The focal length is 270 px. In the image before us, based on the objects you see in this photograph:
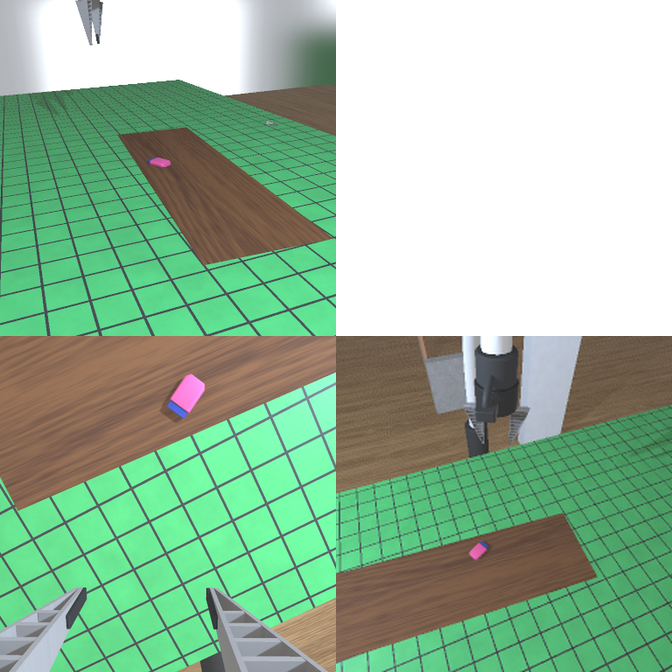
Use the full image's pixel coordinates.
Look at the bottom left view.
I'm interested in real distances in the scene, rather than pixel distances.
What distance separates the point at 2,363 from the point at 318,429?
0.43 metres

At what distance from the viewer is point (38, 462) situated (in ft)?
1.22

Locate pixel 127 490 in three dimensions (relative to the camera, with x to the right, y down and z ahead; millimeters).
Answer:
(-58, -19, 382)

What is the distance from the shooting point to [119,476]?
14.90 inches

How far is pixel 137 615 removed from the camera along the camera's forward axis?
1.360ft

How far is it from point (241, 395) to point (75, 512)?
282 mm

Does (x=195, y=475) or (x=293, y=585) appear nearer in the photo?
(x=195, y=475)

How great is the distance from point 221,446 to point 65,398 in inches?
8.75

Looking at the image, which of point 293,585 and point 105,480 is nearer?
point 105,480

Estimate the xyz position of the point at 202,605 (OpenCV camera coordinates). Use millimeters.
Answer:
(51, 154, 414)

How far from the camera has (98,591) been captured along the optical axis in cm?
40.7

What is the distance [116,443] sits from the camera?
370mm

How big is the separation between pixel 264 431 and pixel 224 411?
2.46 inches

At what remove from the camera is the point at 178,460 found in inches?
14.81

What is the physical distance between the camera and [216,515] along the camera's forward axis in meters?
0.39

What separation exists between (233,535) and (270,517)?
0.196ft

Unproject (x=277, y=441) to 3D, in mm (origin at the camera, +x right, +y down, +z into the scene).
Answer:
(151, -87, 374)

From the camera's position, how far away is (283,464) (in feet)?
1.25

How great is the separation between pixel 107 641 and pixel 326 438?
438 mm

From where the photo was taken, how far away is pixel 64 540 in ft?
1.29
